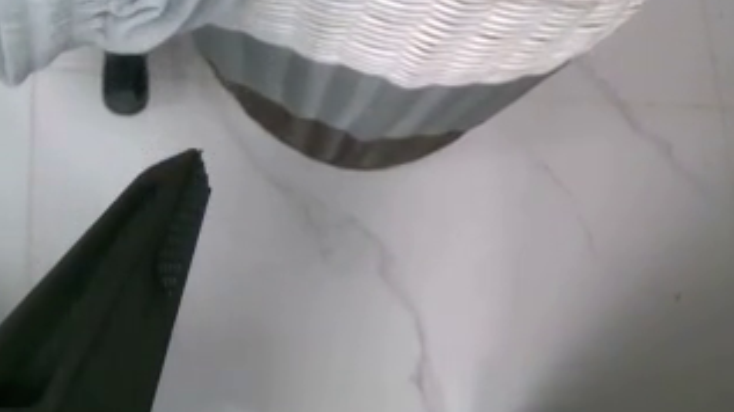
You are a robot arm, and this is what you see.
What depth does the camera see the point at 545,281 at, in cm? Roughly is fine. 84 centimetres.
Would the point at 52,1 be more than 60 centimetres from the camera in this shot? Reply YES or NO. NO.
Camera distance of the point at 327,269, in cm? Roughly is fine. 77 centimetres.
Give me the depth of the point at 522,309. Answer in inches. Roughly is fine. 32 inches.
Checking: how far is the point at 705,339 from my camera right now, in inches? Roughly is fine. 35 inches.
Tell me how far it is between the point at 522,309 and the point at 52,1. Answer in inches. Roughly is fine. 24 inches.
